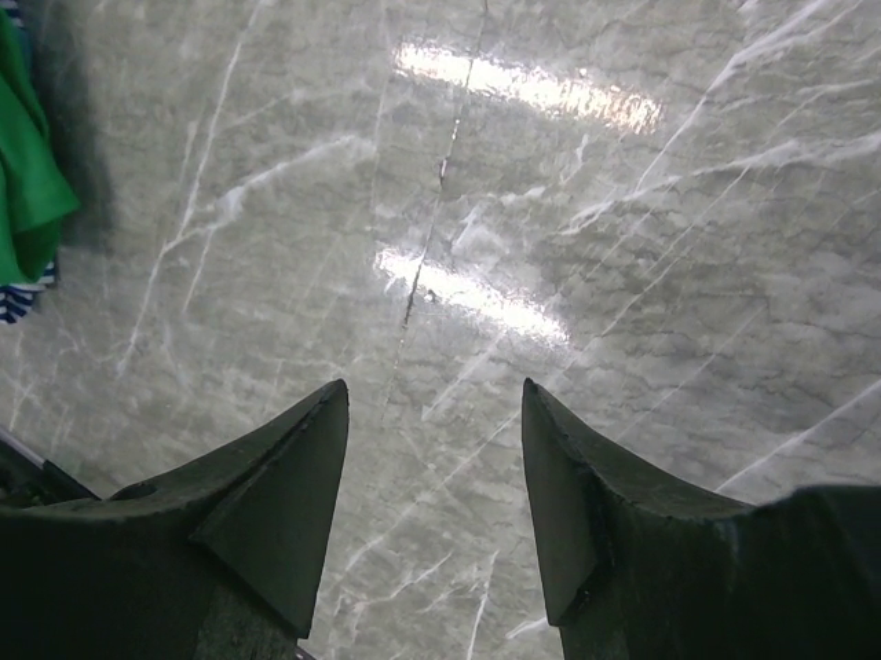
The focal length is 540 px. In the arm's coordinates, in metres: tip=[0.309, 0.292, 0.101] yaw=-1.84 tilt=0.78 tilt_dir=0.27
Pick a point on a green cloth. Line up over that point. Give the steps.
Green cloth: pixel (37, 198)
Where the gripper would land: (534, 329)
Gap right in the picture ≈ -0.277 m
Gap up in the picture ≈ 0.055 m
Picture right, in the arm's axes = (cos(yaw), sin(yaw)) = (cos(-1.84), sin(-1.84)) = (-0.266, -0.964)
Picture up, in the arm's axes = (-sin(yaw), cos(yaw)) = (0.964, -0.266)
Move = gap right × picture right + gap up × picture up = -0.277 × (-0.266, -0.964) + 0.055 × (0.964, -0.266) = (0.127, 0.252) m
Goal = tip + move = (0.309, 0.292) + (0.127, 0.252) = (0.436, 0.544) m
Distance to move = √(0.127² + 0.252²) = 0.282 m
Already lined up (within 0.02 m)? 0.282 ≥ 0.02, so no
